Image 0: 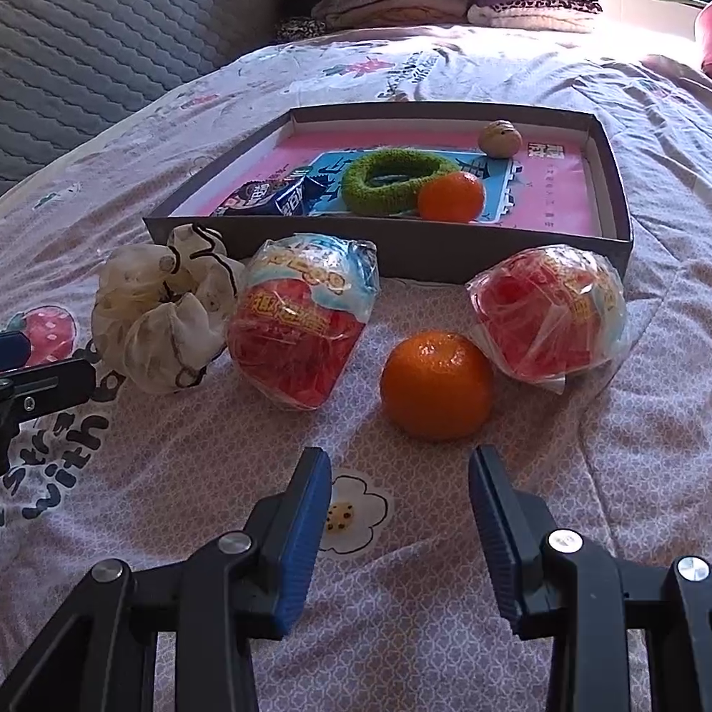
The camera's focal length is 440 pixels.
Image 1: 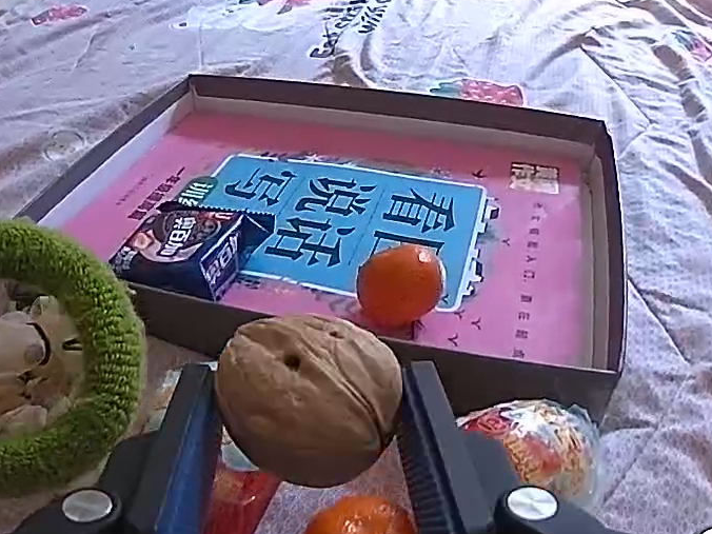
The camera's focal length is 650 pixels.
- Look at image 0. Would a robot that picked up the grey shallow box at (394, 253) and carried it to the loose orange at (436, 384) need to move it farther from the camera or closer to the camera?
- Closer
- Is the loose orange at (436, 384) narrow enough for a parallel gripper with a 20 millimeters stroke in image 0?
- No
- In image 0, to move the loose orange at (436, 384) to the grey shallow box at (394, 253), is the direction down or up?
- Up
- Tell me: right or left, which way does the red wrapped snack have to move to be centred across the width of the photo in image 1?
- Left
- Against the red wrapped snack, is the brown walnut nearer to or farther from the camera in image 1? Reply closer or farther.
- Closer
